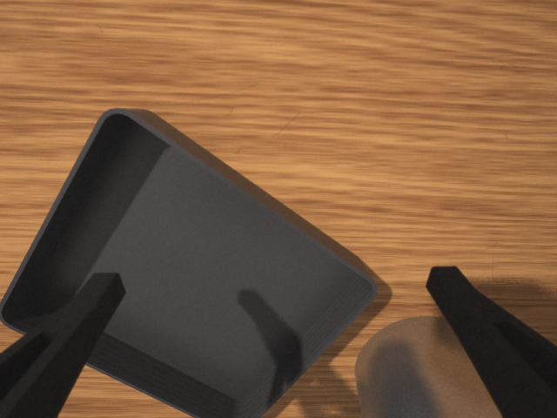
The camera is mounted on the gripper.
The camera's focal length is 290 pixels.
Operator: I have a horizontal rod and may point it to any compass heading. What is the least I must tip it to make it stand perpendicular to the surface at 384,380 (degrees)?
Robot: 4
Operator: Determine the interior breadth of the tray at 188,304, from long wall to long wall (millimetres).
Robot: 114
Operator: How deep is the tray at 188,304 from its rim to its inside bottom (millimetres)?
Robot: 19
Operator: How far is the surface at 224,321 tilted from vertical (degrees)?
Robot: 90
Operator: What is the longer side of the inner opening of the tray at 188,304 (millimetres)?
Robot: 132
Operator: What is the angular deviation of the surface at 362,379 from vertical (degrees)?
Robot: 6
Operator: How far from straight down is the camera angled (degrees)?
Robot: 18
